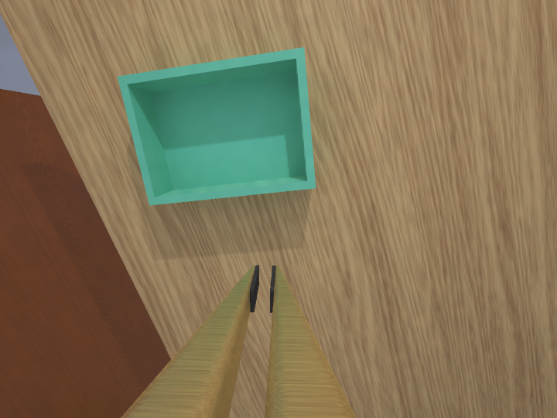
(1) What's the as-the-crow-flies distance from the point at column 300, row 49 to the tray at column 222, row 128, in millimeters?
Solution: 90 mm.
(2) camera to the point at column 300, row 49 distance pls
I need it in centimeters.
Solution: 18 cm.
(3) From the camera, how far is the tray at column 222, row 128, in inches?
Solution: 9 in.
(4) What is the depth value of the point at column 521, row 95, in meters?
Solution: 0.21 m.
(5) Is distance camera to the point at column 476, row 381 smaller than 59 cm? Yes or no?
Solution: Yes.
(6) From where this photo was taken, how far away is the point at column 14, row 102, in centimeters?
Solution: 57 cm.
